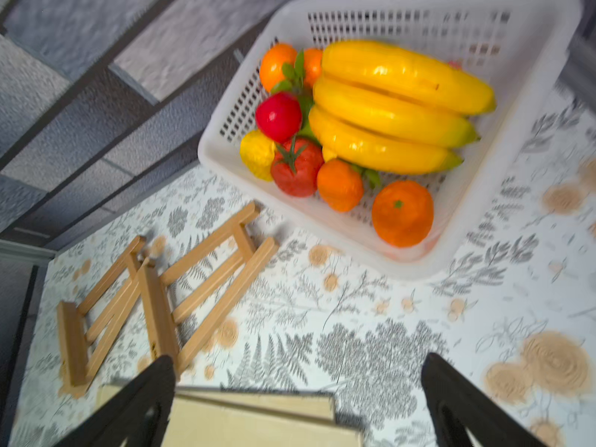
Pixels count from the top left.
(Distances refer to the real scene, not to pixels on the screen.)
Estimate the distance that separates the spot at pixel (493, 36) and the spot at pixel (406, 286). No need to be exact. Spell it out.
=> twenty-six centimetres
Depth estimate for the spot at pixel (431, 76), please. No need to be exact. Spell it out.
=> twenty-three centimetres
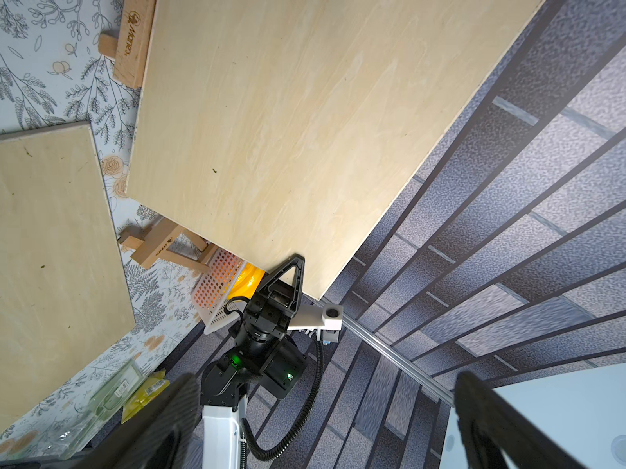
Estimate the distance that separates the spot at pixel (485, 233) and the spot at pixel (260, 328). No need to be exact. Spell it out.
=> forty-eight centimetres
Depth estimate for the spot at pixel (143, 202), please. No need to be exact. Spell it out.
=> thirty-seven centimetres
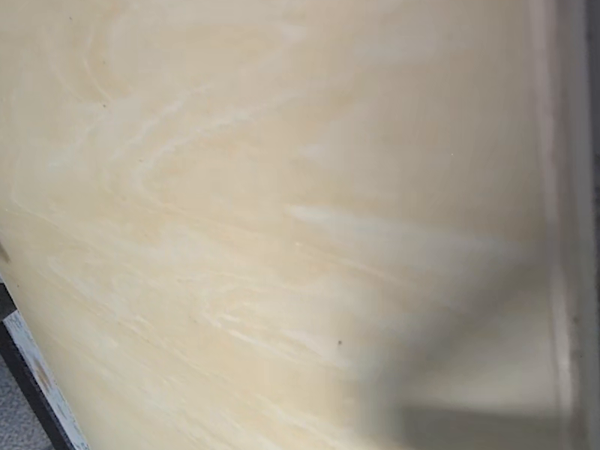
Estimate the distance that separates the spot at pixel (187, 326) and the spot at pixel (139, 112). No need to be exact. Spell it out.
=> six centimetres
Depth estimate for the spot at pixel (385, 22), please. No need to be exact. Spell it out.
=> seven centimetres
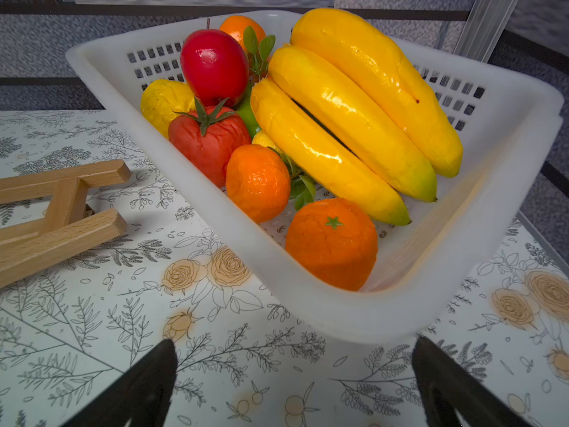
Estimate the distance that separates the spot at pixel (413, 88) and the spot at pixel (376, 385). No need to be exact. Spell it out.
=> nineteen centimetres
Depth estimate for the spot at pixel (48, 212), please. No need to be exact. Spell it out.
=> twenty centimetres
